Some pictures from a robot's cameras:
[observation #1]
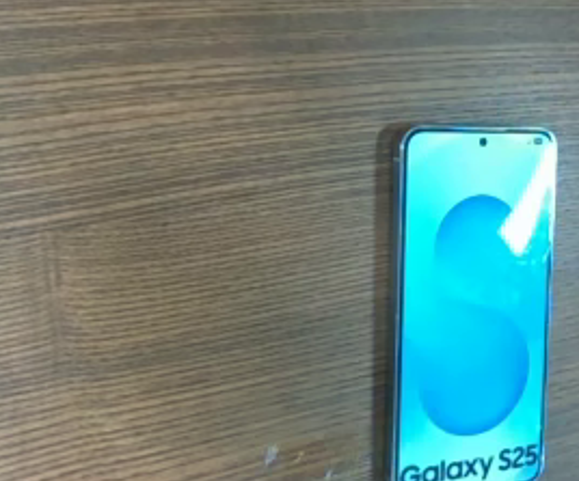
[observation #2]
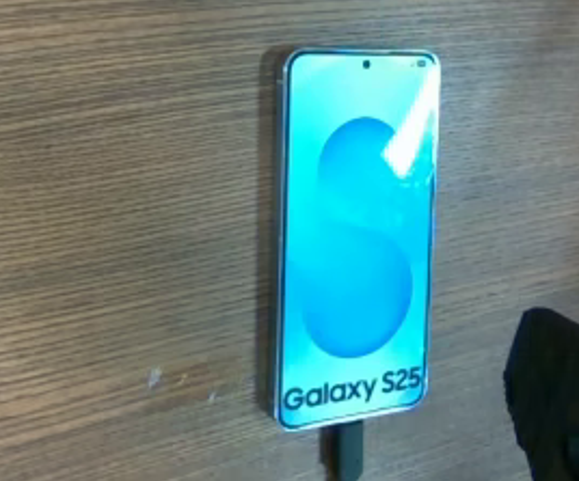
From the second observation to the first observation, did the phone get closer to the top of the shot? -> no
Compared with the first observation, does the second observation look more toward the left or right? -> right
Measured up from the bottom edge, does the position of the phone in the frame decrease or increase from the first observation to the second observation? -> increase
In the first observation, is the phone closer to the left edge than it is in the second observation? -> no
